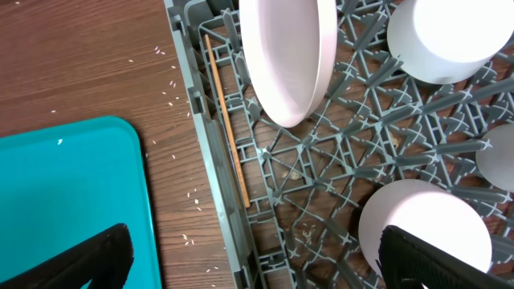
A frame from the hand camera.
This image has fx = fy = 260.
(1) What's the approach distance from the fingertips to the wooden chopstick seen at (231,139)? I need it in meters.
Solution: about 0.236 m
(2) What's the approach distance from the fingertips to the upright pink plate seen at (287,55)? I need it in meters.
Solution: about 0.217 m
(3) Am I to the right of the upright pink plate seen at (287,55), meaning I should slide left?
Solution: nope
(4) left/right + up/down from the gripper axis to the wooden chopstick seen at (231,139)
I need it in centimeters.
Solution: left: 3.1 cm and down: 6.4 cm
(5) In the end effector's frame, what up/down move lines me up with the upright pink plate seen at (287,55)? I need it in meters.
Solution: up: 0.041 m
